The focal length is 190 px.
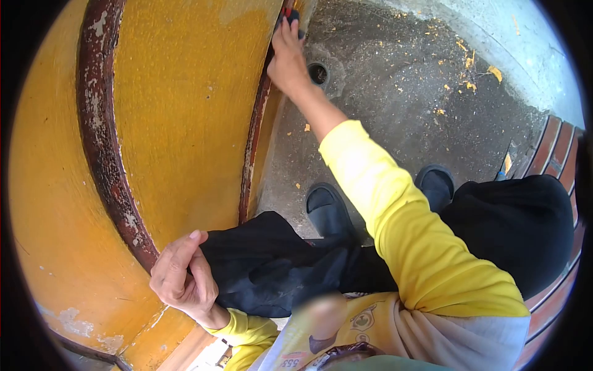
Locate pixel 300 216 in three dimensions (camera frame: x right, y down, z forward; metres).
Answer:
(0.004, 0.117, 0.597)

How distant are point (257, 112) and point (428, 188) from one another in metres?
0.425

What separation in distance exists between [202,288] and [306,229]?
47.1 centimetres

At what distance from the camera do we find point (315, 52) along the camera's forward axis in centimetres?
37.0

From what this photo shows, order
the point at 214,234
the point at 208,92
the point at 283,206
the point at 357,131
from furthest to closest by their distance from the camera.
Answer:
the point at 283,206 > the point at 214,234 > the point at 357,131 > the point at 208,92

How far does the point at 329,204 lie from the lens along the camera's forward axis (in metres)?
0.496

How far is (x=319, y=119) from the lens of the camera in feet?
0.970

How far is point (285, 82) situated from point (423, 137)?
12.60 inches

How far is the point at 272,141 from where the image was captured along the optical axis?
502mm

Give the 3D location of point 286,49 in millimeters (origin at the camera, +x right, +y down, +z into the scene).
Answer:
(-22, -217, 266)

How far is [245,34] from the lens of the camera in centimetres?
21.4

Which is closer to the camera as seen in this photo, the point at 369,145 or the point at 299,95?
the point at 369,145

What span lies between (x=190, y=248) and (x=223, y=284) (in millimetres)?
101

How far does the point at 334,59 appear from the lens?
0.362 m

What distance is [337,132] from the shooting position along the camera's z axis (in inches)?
10.87

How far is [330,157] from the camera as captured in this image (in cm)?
29.6

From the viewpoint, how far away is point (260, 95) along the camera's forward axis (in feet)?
1.211

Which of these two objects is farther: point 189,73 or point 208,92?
point 208,92

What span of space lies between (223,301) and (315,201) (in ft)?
1.148

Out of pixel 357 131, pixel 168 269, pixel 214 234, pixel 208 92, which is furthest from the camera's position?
pixel 214 234

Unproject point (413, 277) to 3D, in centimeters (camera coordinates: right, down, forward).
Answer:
(11.7, 10.1, 15.0)

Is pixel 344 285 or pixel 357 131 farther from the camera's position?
pixel 344 285

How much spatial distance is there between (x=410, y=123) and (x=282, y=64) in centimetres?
29.6
